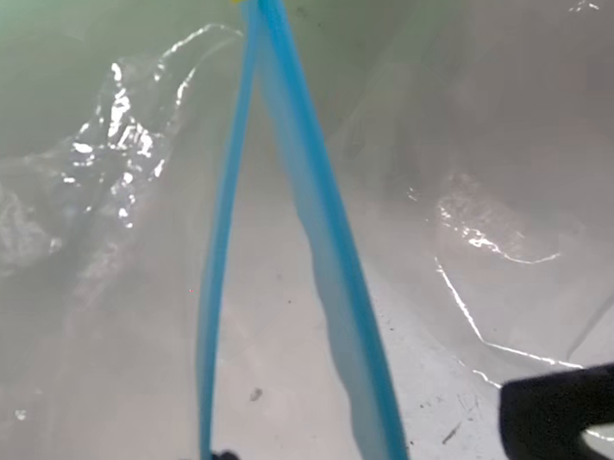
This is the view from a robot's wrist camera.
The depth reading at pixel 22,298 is 24.2 cm.
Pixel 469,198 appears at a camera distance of 28.7 cm.
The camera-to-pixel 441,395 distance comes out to 27.2 cm.
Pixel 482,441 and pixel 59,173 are 21.3 cm apart.
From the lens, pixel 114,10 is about 26.7 cm away.
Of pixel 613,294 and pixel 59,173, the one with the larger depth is pixel 613,294.
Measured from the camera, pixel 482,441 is 27.3 cm away.
